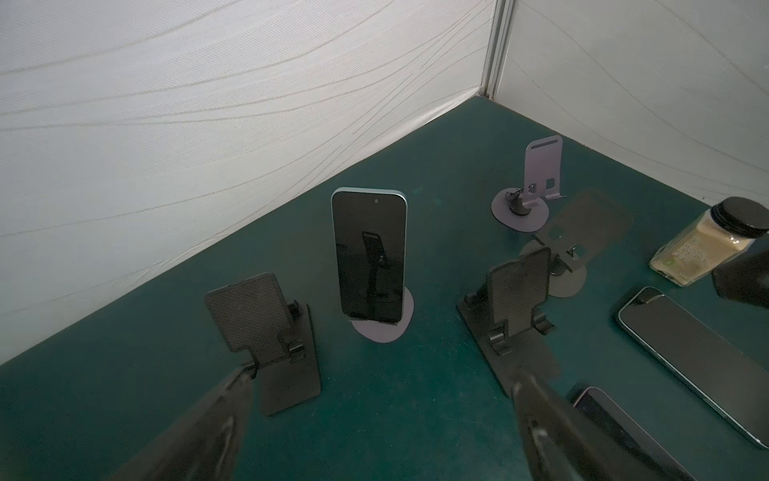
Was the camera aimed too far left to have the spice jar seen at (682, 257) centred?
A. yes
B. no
A
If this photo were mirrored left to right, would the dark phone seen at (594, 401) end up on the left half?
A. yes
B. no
A
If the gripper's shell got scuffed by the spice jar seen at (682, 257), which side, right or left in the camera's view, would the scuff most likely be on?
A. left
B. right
B
